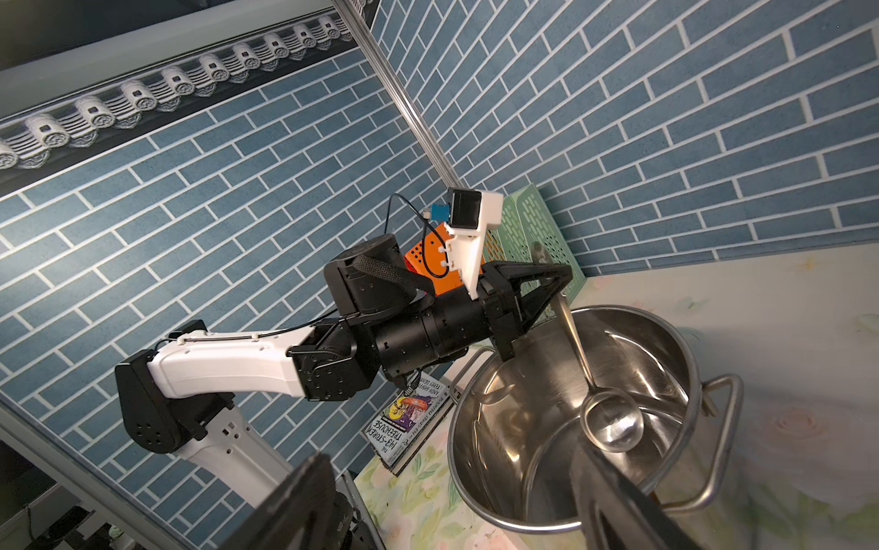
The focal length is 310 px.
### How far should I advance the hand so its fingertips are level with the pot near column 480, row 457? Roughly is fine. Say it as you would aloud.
Eighteen centimetres.

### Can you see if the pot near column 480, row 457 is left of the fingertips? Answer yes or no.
No.

